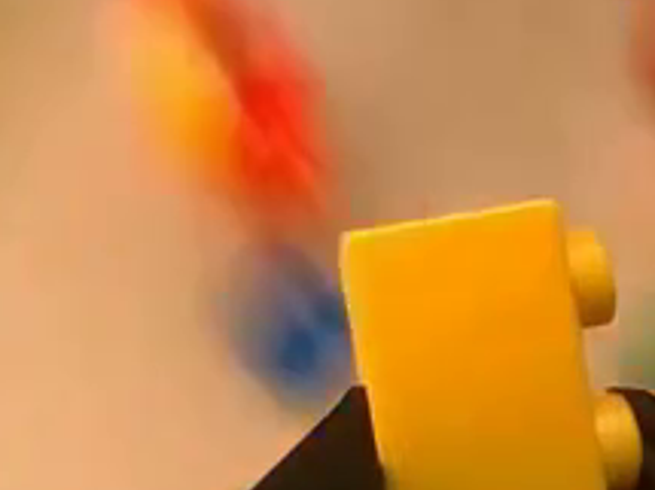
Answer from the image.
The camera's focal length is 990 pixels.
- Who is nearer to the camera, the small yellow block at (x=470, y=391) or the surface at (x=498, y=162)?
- the small yellow block at (x=470, y=391)
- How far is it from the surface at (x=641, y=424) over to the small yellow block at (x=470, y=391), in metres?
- 0.019 m
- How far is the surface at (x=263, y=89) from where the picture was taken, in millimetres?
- 343 mm
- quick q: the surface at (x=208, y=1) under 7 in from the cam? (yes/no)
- no
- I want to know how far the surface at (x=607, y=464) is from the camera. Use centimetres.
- 9.0 cm
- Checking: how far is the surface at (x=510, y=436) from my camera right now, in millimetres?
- 86 mm
